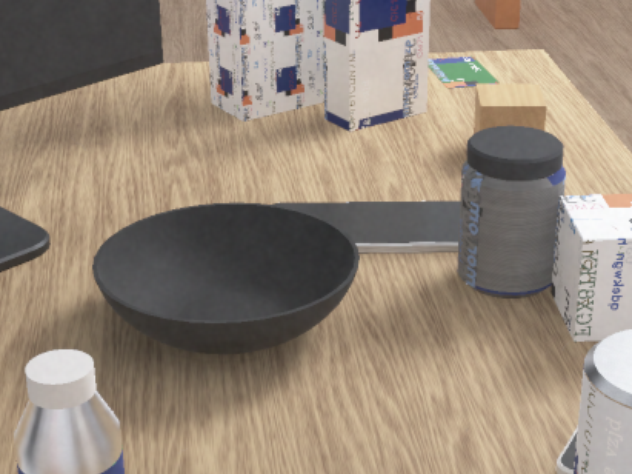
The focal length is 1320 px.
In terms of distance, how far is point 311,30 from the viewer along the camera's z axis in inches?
46.79

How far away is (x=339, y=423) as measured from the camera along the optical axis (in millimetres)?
752

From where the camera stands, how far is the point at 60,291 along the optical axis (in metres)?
0.899

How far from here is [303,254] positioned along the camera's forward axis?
2.929ft

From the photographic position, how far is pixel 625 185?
1.052m

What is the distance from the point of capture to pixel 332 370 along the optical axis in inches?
31.66

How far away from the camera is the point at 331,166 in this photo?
42.92 inches

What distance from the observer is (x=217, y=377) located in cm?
79.8

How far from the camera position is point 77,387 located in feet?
1.918
